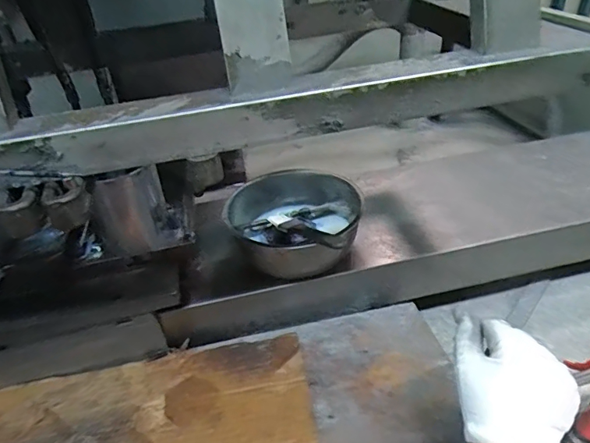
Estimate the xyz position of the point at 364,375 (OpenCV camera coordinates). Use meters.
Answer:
(0.083, 0.183, 0.534)

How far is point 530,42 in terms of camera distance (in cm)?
41.5

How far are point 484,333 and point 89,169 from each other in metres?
0.370

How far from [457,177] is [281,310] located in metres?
0.378

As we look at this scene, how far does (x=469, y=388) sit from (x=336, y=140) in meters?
0.844

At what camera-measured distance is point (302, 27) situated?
25.21 inches

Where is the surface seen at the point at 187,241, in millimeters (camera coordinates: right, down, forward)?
(-138, 25, 575)

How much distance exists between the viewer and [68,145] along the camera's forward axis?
1.163 ft

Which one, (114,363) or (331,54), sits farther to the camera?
(331,54)

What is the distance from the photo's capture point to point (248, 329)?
0.623 m

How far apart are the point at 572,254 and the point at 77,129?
685 millimetres

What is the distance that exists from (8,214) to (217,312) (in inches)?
11.95

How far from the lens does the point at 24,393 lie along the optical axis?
1.822 ft

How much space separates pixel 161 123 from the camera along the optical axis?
36.3 centimetres

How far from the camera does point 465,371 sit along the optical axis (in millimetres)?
389

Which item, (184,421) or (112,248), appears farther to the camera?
(112,248)

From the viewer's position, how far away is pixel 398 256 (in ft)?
2.058

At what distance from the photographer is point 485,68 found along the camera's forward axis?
0.393m

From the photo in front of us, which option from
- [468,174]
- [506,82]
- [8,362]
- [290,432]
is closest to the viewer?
[506,82]

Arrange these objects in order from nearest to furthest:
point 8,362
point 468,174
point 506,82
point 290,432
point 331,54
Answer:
point 506,82 → point 290,432 → point 8,362 → point 468,174 → point 331,54

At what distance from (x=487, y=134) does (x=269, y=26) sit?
96.6cm

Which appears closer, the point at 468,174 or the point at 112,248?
the point at 112,248

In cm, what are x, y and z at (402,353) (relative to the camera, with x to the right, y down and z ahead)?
(13.3, 16.4, 55.7)
